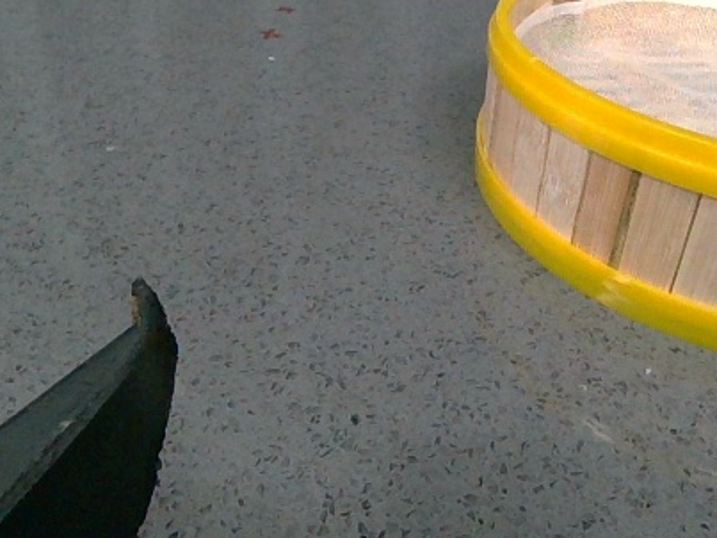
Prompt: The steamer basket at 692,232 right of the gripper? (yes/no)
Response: yes

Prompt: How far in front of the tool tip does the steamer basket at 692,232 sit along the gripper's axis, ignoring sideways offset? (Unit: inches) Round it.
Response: 4

